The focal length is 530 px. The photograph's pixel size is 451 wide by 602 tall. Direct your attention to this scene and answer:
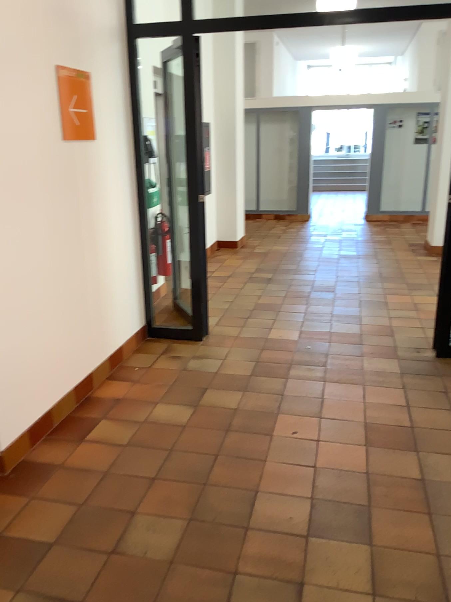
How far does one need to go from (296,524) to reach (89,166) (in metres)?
2.47

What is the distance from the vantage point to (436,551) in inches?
82.1

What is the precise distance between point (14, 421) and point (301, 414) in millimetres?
1606

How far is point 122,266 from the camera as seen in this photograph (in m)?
4.06

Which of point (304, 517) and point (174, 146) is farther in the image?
point (174, 146)

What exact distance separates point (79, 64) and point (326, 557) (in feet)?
9.78

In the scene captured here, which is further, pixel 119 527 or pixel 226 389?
pixel 226 389

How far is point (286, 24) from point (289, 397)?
2.47 m

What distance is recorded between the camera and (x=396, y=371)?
373 centimetres

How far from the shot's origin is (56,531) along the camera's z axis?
2241 millimetres

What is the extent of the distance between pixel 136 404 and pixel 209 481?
0.95m

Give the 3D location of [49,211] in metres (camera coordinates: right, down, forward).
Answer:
(-0.99, -0.50, 2.98)

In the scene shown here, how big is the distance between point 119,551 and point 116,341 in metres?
2.10

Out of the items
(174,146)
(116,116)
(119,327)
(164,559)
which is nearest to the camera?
(164,559)

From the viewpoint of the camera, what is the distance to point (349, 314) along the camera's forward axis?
4886mm

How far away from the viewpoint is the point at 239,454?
9.12 feet

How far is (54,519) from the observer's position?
2316mm

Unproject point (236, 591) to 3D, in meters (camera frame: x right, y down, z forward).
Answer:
(0.04, 1.05, 1.92)

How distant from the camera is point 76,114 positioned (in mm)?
3198

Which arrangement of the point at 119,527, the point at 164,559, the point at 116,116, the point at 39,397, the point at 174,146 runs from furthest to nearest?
the point at 174,146 > the point at 116,116 > the point at 39,397 > the point at 119,527 > the point at 164,559

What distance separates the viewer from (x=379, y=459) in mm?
2703

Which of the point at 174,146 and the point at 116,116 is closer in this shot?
the point at 116,116

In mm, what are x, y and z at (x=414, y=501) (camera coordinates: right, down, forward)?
(843, 896, 2369)
